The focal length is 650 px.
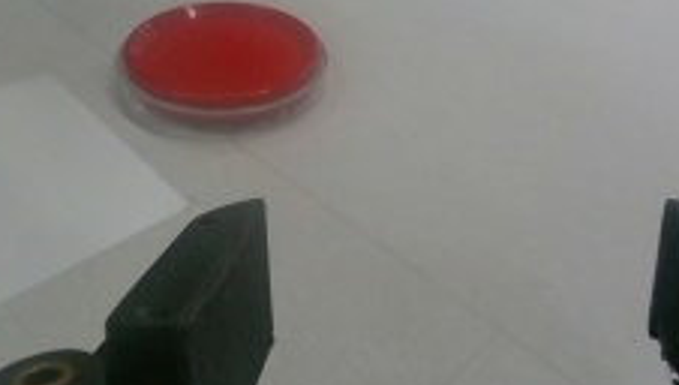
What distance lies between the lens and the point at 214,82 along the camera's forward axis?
244 millimetres

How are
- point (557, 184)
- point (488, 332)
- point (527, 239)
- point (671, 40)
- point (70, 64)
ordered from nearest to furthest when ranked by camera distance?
point (488, 332)
point (527, 239)
point (557, 184)
point (70, 64)
point (671, 40)

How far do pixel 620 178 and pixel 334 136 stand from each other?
108mm

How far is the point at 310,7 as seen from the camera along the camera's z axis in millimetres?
324

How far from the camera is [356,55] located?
0.959ft

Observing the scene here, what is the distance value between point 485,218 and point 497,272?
0.03 metres

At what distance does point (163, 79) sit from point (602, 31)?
0.716 feet

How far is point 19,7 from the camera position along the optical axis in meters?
0.31

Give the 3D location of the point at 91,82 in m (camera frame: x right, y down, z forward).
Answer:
(-0.096, -0.043, 0.267)

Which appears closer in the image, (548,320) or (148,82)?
(548,320)

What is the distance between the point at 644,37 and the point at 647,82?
0.05 metres

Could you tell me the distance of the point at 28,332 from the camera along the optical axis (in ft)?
0.58

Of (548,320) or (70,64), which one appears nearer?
(548,320)

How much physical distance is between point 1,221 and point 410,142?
137 millimetres

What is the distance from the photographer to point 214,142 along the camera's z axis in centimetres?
24.1

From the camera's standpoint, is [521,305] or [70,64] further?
[70,64]

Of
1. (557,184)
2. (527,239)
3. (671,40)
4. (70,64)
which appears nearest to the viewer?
(527,239)

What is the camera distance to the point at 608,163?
0.794 feet

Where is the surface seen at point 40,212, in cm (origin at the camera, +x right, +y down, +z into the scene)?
(-9.2, 0.6, 21.1)

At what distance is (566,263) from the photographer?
0.664 feet

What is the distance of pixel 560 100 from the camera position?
27.4 centimetres

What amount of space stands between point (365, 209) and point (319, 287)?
0.04m

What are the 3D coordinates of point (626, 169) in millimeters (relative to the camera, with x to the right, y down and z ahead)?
(110, -9, 240)
